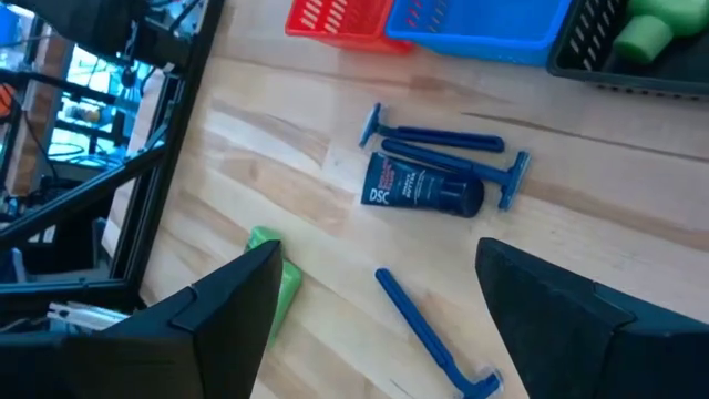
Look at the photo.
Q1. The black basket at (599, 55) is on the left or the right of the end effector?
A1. Right.

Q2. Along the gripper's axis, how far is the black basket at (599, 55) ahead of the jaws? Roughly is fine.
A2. 14 cm.

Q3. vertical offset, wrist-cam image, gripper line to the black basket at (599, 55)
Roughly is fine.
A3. Up by 6 cm.

